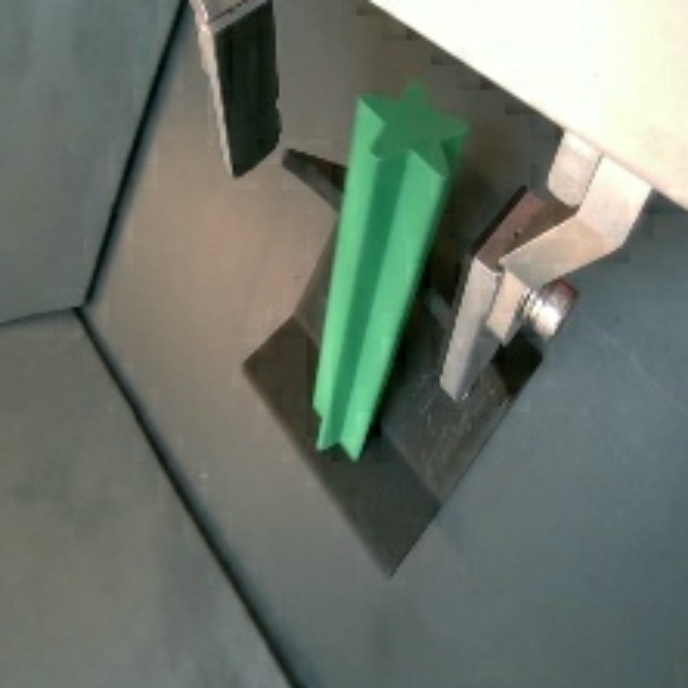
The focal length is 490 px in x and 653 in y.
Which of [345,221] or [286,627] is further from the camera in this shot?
[286,627]

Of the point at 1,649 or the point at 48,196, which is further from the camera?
the point at 48,196

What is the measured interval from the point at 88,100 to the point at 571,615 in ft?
1.268

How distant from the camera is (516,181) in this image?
23.4cm

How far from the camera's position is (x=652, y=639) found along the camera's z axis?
0.732 ft

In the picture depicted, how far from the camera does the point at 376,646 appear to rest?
295mm

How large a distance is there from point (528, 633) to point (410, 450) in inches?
3.54

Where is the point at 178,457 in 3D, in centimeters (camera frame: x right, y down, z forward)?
(-12.9, 6.6, 36.9)

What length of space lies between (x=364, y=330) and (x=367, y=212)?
53 mm

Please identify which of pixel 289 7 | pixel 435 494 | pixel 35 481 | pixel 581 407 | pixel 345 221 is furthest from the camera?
pixel 35 481

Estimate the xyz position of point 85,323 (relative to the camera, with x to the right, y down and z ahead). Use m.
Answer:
(-0.228, -0.013, 0.415)

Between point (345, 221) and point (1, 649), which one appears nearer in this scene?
point (345, 221)

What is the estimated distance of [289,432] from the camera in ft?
0.880

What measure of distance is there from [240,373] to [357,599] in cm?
13.4

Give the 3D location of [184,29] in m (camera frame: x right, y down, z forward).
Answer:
(-0.111, -0.164, 0.328)

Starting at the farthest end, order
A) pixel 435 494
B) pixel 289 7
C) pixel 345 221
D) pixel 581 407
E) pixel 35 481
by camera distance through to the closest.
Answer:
1. pixel 35 481
2. pixel 289 7
3. pixel 435 494
4. pixel 581 407
5. pixel 345 221

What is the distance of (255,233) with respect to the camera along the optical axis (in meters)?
0.313

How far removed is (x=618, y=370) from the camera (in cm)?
22.0

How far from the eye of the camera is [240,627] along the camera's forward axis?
1.081ft

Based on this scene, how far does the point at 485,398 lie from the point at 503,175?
3.24 inches

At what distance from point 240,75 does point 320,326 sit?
15.3 centimetres

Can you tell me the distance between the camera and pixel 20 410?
14.94 inches

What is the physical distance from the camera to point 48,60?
323 millimetres
